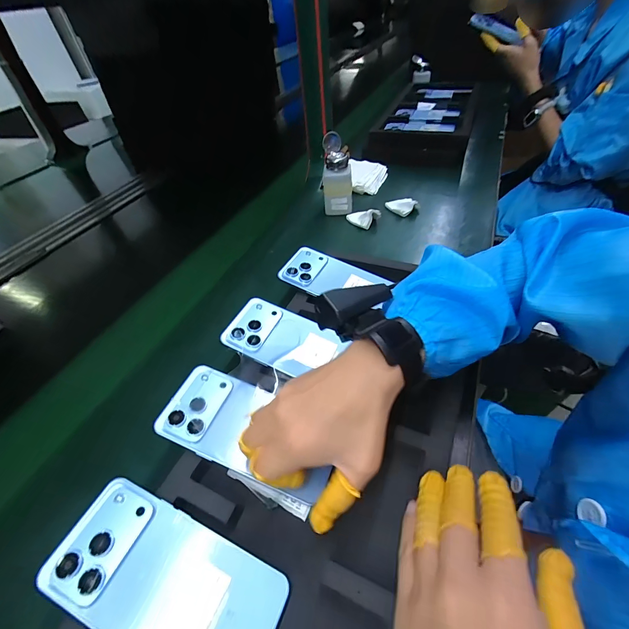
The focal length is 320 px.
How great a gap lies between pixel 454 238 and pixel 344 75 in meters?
1.347

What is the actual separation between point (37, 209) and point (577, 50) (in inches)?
96.28

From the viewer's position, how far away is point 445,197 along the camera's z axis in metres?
0.620

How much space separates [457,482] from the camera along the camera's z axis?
222 mm

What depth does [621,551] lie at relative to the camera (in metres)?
0.170

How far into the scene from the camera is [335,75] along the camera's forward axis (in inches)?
56.60

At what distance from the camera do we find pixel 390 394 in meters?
0.238

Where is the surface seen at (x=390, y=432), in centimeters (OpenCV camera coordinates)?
(6.8, 10.5, 28.6)

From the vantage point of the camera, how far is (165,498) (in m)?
0.265

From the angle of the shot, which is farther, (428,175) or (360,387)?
(428,175)

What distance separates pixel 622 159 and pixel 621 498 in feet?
2.372

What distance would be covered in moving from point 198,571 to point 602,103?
929mm

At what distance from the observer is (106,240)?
1.290 m

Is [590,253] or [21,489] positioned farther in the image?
[21,489]

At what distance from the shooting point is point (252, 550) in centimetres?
24.3

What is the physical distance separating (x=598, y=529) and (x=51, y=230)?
36.03 inches

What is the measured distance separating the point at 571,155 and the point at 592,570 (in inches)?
30.35

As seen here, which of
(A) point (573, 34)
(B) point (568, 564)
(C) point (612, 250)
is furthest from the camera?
(A) point (573, 34)

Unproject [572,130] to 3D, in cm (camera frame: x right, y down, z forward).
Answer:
(52.2, -37.2, 64.7)

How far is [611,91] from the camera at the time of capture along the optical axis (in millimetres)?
586

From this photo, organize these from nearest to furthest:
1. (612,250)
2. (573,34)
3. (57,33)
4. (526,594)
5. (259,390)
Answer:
(526,594) < (612,250) < (259,390) < (573,34) < (57,33)

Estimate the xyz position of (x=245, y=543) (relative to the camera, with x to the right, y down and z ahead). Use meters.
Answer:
(-0.053, 0.175, 0.245)

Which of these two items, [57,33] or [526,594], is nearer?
[526,594]
